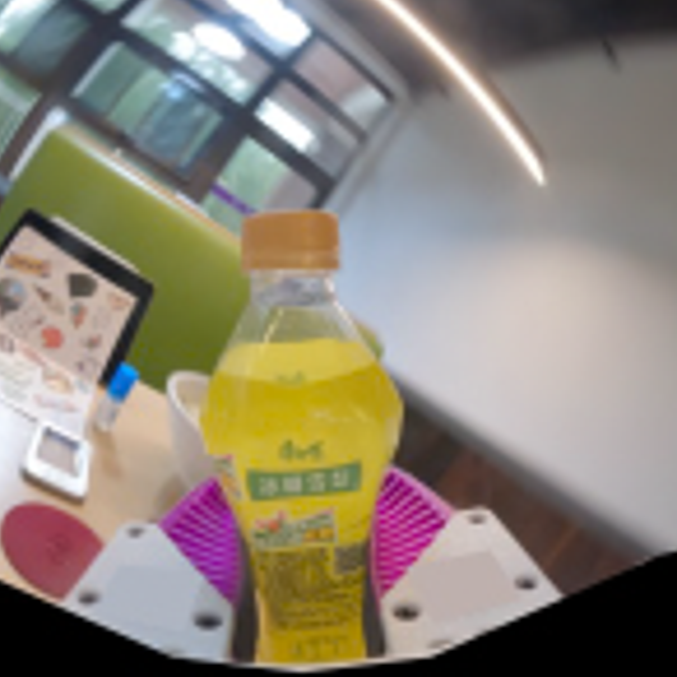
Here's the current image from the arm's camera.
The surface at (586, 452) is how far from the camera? Roughly 85.5 cm.
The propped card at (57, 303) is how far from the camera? Roughly 46.8 cm.
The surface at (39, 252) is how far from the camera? Roughly 45.6 cm.
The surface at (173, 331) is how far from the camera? Roughly 108.1 cm.
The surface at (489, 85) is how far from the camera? Roughly 98.7 cm.
